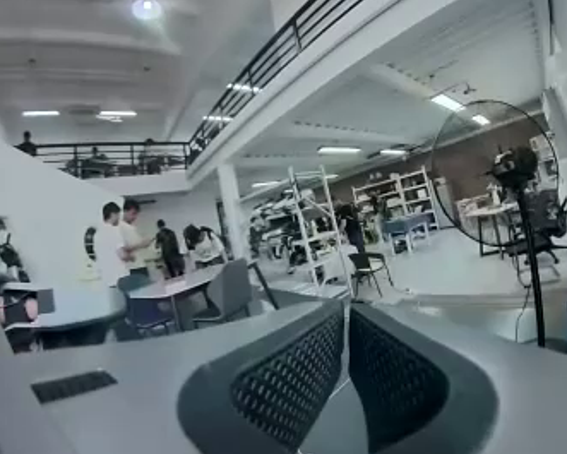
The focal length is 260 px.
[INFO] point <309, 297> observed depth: 3.47 meters.
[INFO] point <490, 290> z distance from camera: 2.27 meters.
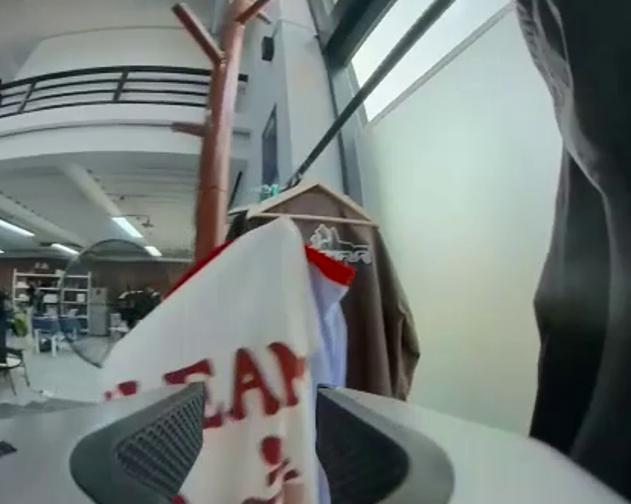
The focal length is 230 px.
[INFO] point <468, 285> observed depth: 0.66 meters.
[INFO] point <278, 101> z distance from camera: 1.17 meters.
